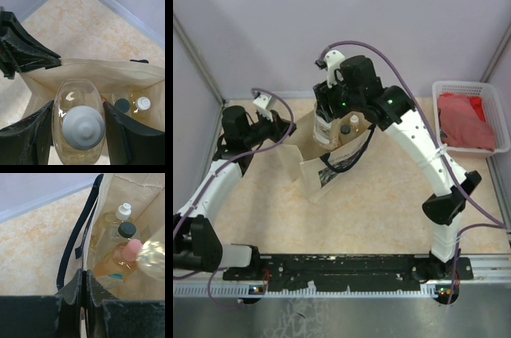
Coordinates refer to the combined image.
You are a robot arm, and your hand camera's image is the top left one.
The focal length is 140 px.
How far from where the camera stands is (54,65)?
0.280 m

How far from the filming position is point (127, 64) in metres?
0.276

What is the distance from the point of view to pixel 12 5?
59.6 cm

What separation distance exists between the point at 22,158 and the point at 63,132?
1.56 inches

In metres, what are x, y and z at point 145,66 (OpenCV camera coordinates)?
(0.127, -0.033, 0.270)

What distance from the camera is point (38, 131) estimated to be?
0.085 metres

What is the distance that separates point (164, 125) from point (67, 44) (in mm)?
442

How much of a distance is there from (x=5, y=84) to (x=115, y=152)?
0.563 meters

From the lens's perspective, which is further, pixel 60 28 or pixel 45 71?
pixel 60 28

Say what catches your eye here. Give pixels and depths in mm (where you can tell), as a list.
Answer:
- counter (87, 31): 569 mm
- canvas bag (111, 73)

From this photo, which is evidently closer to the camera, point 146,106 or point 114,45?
point 146,106

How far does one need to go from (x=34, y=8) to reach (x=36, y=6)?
0.014 metres

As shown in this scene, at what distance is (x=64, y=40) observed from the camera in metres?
0.568

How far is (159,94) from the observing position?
30.4 centimetres

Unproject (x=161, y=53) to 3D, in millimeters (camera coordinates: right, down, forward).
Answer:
(310, -113, 523)

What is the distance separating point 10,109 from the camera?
1.701 ft

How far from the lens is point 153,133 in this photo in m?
0.063

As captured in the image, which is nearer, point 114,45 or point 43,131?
point 43,131
